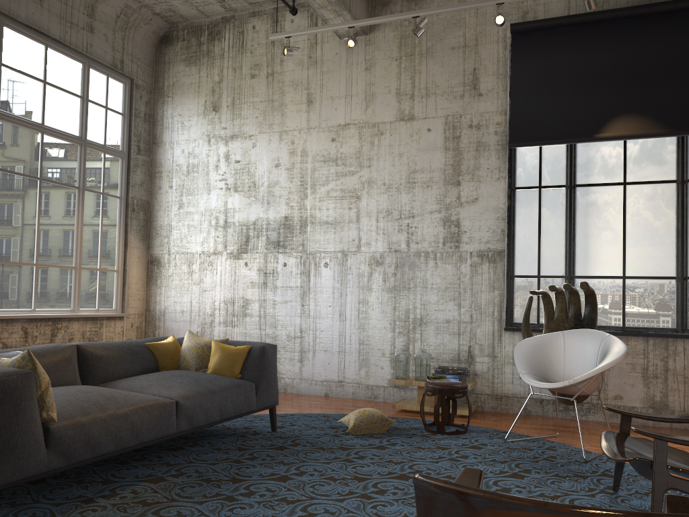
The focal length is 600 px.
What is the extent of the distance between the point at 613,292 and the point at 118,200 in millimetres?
6538

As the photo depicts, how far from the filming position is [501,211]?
6.96 meters

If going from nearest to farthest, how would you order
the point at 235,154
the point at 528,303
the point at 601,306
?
the point at 528,303, the point at 601,306, the point at 235,154

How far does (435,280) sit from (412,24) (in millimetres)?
3227

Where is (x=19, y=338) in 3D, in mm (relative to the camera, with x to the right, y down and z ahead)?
(-3748, 705, 6871)

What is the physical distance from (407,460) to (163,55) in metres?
7.14

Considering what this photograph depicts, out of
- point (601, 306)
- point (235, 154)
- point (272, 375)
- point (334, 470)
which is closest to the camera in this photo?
point (334, 470)

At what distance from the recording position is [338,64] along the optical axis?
7.83m

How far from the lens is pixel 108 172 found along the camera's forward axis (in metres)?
8.23

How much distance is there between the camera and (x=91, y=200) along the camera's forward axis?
796 centimetres

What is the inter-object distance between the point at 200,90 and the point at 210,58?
471mm

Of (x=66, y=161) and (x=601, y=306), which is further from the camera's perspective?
(x=66, y=161)

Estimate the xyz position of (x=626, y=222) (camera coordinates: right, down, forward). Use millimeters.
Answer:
(3104, -607, 6558)

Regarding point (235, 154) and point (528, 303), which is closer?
point (528, 303)

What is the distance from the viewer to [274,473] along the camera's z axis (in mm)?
4213

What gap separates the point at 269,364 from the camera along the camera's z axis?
5.34 meters

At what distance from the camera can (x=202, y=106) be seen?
8.61 metres

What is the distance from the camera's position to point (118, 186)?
8.41 metres

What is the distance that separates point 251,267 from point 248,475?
14.3 feet

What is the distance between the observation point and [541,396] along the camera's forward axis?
6.71 metres

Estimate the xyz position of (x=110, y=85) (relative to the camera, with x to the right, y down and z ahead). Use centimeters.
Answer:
(-323, -265, 825)

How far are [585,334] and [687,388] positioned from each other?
1.62 metres

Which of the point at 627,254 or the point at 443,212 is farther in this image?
the point at 443,212
